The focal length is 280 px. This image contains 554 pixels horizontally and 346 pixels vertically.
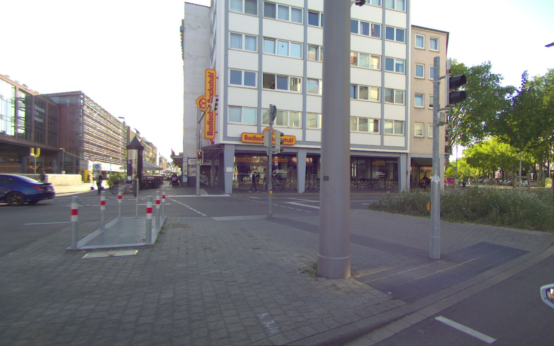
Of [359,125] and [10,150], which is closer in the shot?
[359,125]

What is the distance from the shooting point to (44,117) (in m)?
61.6

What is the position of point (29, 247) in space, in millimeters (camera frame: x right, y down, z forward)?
(-6405, 1791, 7297)

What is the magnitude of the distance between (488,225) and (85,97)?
84.7m

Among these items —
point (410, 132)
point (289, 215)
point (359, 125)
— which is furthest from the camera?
point (410, 132)

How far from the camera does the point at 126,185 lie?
23.4 metres

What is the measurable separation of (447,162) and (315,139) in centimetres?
4920

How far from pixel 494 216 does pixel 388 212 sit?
11.7ft

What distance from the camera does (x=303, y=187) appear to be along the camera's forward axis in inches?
964

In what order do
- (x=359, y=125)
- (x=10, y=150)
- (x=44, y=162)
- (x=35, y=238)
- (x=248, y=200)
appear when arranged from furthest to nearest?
(x=44, y=162) → (x=10, y=150) → (x=359, y=125) → (x=248, y=200) → (x=35, y=238)

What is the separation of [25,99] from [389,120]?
66507 mm

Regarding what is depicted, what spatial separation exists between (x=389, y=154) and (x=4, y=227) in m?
29.9

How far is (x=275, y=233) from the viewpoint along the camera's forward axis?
27.8 ft

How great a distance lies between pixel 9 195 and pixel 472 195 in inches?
749

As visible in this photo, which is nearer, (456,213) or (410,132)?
(456,213)

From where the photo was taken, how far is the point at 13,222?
10522mm

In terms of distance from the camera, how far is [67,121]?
219ft

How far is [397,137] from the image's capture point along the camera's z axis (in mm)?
26794

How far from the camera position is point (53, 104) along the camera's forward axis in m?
65.8

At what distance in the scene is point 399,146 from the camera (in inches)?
1058

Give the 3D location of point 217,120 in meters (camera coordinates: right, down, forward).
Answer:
(-4.73, -4.04, 21.92)

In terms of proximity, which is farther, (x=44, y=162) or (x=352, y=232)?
(x=44, y=162)

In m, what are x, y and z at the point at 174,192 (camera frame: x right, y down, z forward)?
(-8.56, 1.37, 23.30)
